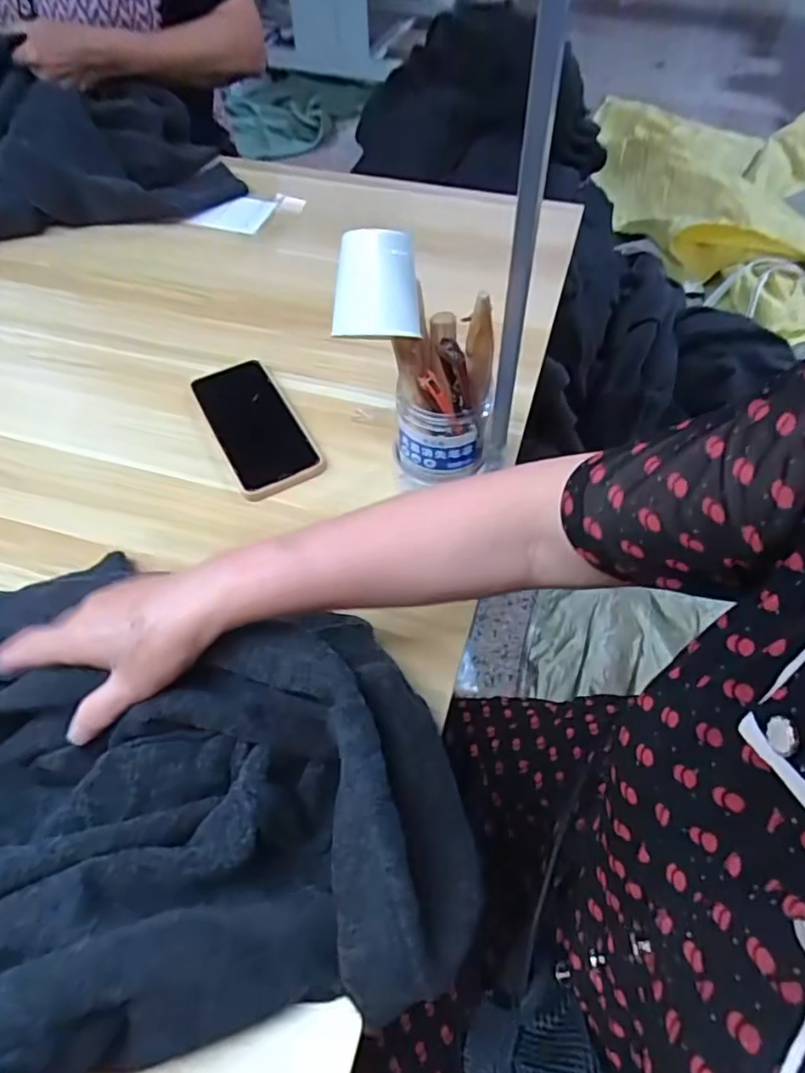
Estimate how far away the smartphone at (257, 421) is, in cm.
57.5
